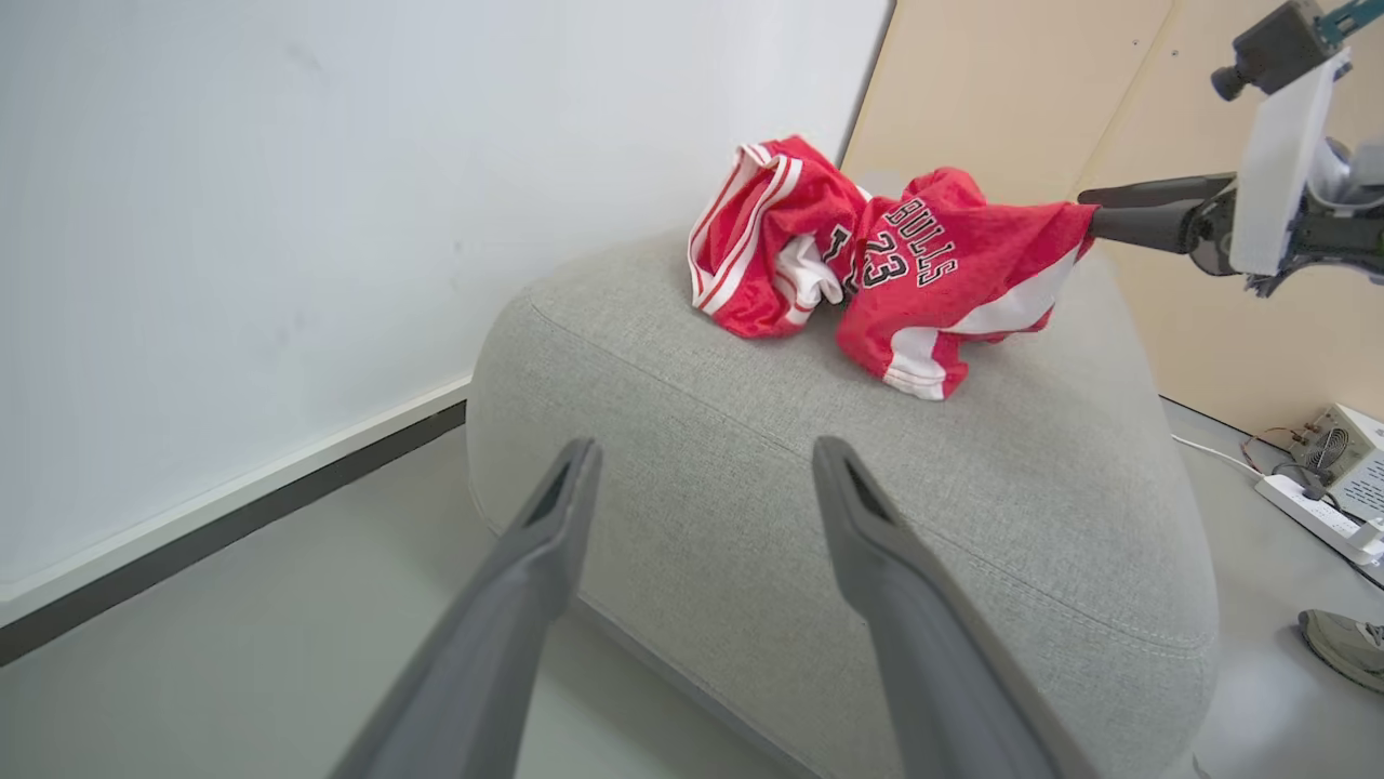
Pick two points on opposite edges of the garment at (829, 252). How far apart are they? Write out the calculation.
Physical span ≈ 25.5 cm
Edge pixels: (701, 217), (1049, 313)
Span in pixels = √((1049 − 701)² + (313 − 217)²) = 361 px
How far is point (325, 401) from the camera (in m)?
0.553
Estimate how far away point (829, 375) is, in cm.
35.5
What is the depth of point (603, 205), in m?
0.780
